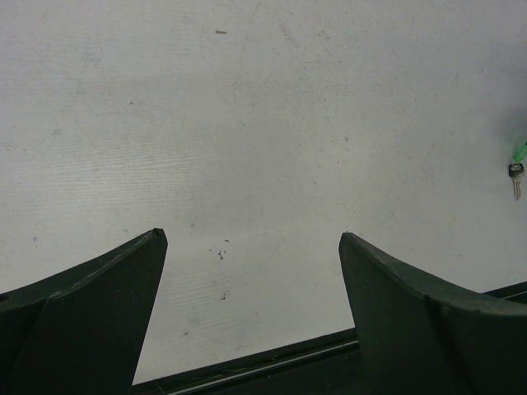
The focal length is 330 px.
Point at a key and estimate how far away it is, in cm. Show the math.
Pixel: (516, 170)
Opposite edges: (516, 164), (516, 199)
Apparent size = 199 − 164 = 35 px
True size ≈ 5.1 cm
Depth = focal length × true size ÷ apparent size = 330 × 5.1 ÷ 35 = 48.1 cm
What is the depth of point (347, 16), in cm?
39.1
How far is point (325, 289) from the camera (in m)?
0.363
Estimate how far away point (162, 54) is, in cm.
32.1
